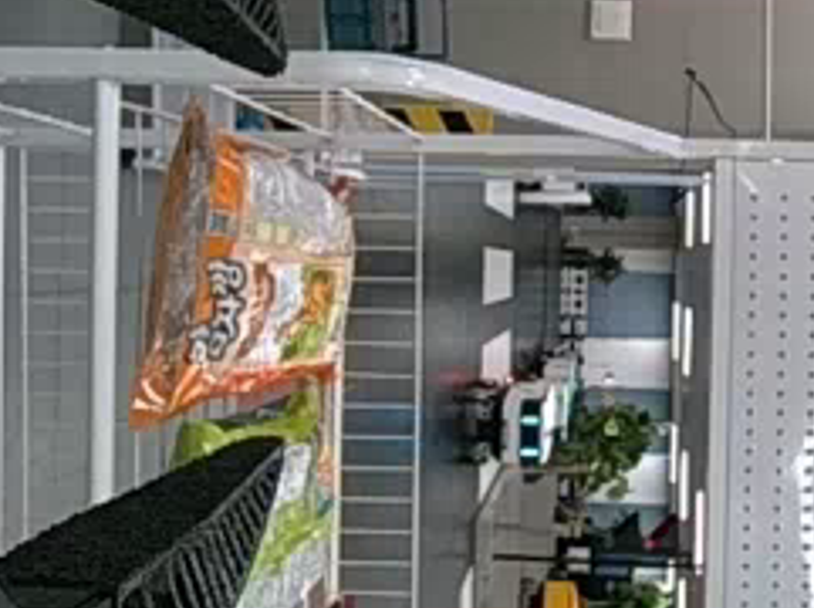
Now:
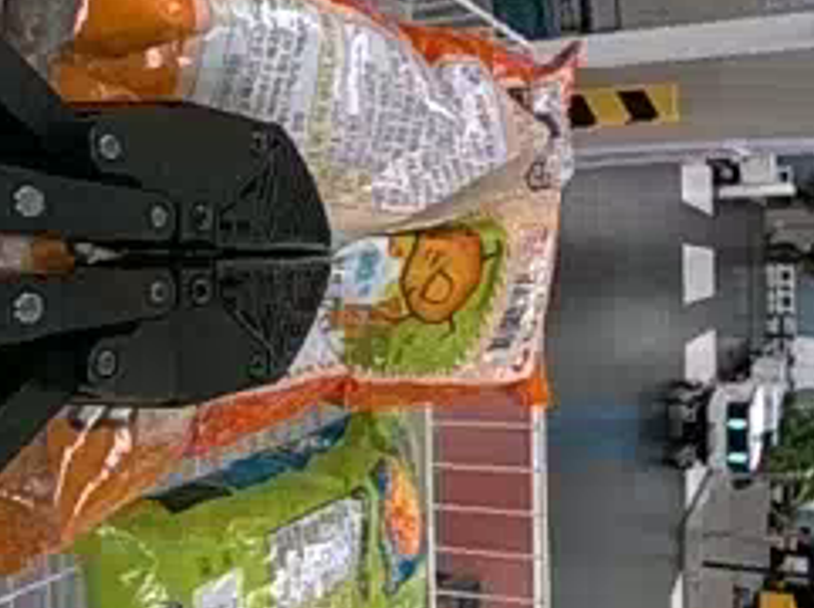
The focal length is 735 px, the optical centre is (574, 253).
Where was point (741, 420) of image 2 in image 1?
[533, 417]
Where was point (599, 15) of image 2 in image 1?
[425, 39]
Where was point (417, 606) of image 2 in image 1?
[328, 534]
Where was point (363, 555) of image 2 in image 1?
[308, 484]
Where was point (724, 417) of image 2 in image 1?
[518, 414]
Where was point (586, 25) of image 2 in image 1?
[412, 45]
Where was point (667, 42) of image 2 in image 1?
[518, 145]
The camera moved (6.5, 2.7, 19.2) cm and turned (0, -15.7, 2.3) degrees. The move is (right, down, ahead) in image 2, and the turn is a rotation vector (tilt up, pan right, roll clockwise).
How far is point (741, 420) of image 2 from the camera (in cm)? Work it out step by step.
Same point in image 1: (533, 417)
Lens distortion: small
With the camera's turn undone = (533, 417) rotated by (0, 15.7, -2.3) degrees = (744, 418)
Disparity in x = 744 − 741 = 3 px, too small to triangulate
Estimated depth ≈ 572.7 cm
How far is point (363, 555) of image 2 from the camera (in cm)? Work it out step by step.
Same point in image 1: (308, 484)
Lens distortion: small
With the camera's turn undone = (308, 484) rotated by (0, 15.7, -2.3) degrees = (529, 477)
Disparity in x = 529 − 363 = 166 px
Pixels from centre = 529 − 574 = -45 px
Depth = (focal length × move right − pixels from centre × move ahead) ÷ disparity = (735 × 6.5 − (-45) × 19.2) ÷ 166 = (4777.5 − (-864)) ÷ 166 = 5641.5 ÷ 166 = 34.0 cm
